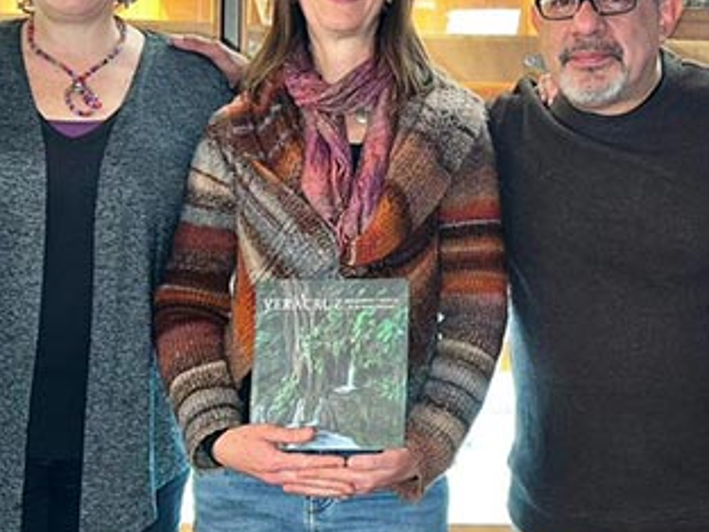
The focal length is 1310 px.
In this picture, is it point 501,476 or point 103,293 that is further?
point 501,476

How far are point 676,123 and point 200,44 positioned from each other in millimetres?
695

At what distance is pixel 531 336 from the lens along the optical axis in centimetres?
180

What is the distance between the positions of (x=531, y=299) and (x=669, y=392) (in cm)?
22

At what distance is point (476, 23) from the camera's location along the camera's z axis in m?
2.86

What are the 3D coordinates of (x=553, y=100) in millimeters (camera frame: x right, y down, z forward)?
(281, -233, 1833)

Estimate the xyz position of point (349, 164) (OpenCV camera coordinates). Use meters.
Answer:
(-0.01, -0.13, 1.70)

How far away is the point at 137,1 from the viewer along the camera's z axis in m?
2.77

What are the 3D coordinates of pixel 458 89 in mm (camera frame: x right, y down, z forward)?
(143, -242, 1790)

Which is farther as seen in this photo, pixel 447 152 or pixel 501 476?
pixel 501 476

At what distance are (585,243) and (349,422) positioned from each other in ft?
1.33

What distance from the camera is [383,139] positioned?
1.70 meters

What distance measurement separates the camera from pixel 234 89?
6.21ft

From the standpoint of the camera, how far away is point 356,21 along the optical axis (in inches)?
66.6

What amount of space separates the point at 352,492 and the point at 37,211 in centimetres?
55

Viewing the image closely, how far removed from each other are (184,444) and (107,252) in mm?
279

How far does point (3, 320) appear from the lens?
1.74m

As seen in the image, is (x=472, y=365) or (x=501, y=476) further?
(x=501, y=476)

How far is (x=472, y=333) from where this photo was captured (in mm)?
1694

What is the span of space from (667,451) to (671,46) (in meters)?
1.35

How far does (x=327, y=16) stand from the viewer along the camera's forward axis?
1691 millimetres
